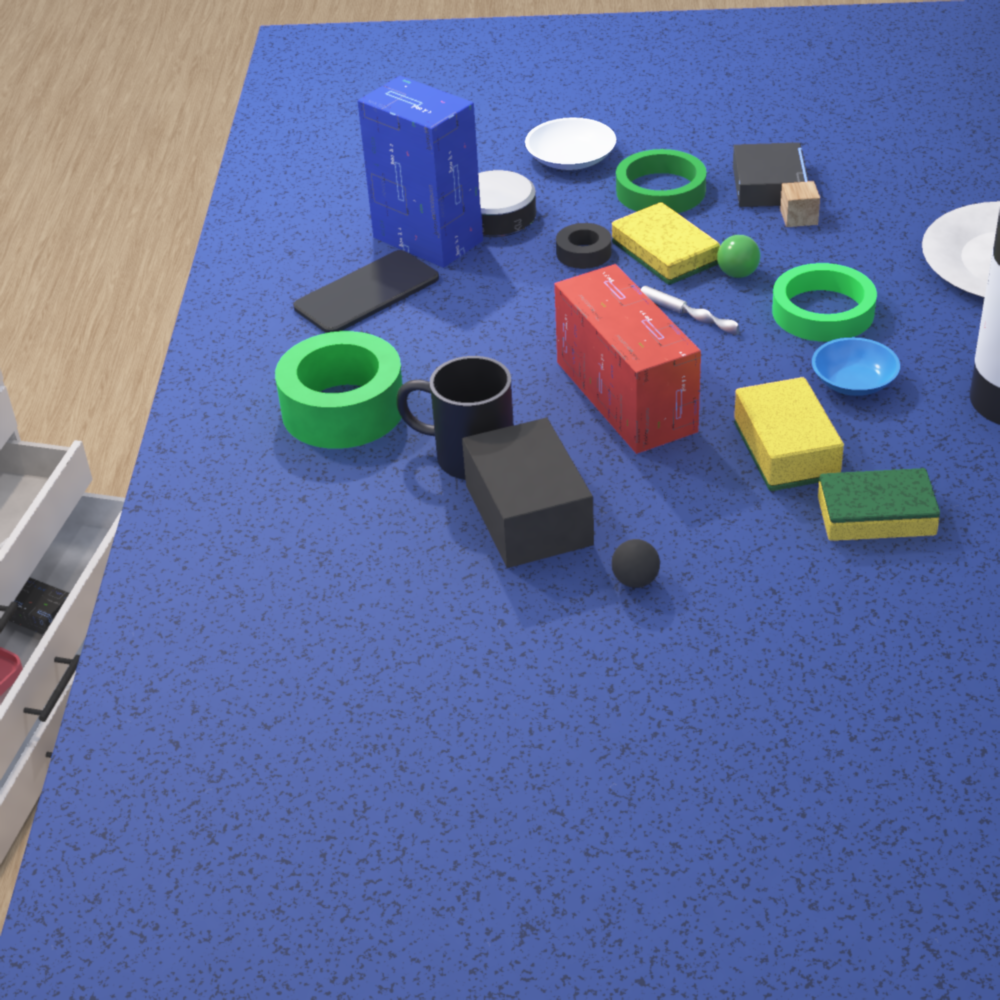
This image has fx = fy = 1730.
camera-to-block @ (800, 204) distance:
1.79 metres.
depth difference (the point at (781, 181) farther than the point at (920, 957)):
0.68 metres.
the box @ (628, 358) distance to camera:
1.50 metres.
the point at (299, 346) z-depth:
1.61 metres.
